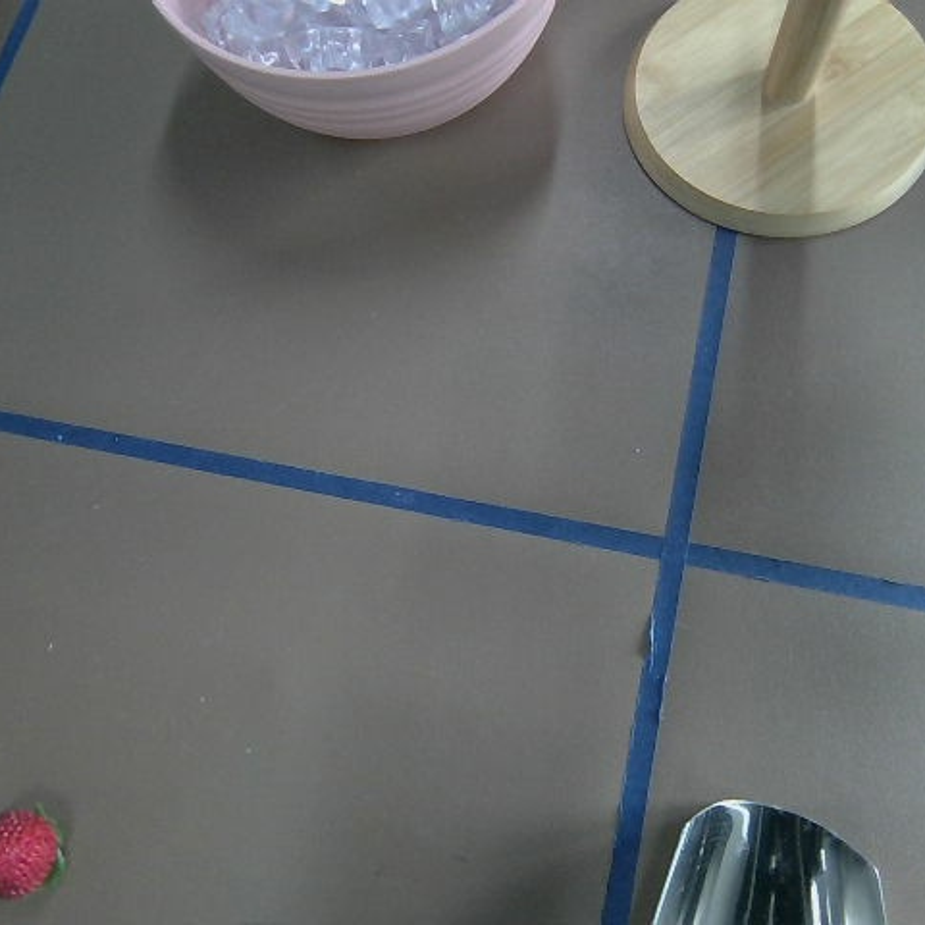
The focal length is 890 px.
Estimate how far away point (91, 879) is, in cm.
36.2
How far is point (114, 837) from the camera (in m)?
0.366
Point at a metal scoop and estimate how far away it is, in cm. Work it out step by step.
Pixel: (752, 862)
Edges: (671, 863), (870, 863)
Apparent size = 870 − 671 = 199 px
Actual size ≈ 7.3 cm
Distance = focal length × actual size / apparent size = 890 × 7.3 / 199 = 32.6 cm
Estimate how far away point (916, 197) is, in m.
0.426
